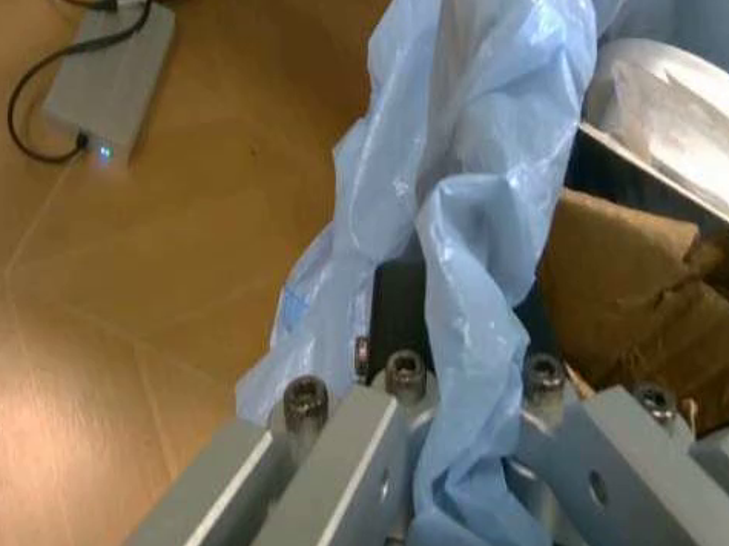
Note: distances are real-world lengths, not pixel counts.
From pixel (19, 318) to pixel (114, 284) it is 132 millimeters.
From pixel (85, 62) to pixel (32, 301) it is 330 millimeters.
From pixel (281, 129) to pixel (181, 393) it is 454 millimeters.
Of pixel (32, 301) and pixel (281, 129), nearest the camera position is pixel (32, 301).
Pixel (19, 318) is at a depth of 811 millimeters.
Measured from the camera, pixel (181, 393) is 863 millimeters away.
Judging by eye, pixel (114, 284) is 875 millimeters from the camera.
